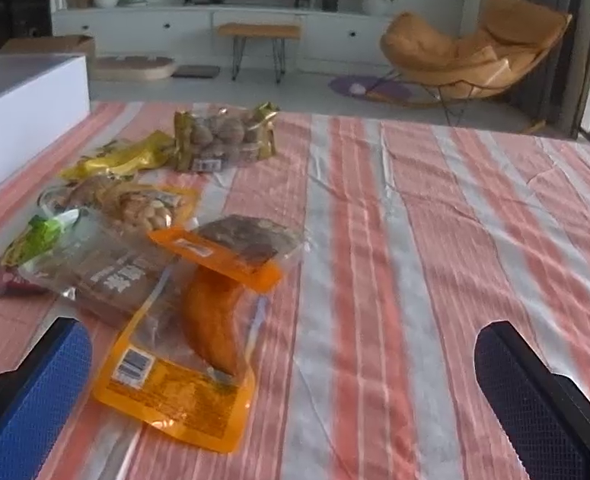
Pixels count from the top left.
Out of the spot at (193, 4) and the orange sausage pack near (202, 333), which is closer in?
orange sausage pack near (202, 333)

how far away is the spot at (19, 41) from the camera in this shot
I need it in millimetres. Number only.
2612

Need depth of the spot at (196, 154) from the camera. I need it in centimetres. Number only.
52.8

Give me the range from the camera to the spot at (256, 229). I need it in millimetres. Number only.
400

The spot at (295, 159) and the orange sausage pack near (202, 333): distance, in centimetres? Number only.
33.0

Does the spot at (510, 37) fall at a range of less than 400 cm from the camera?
yes

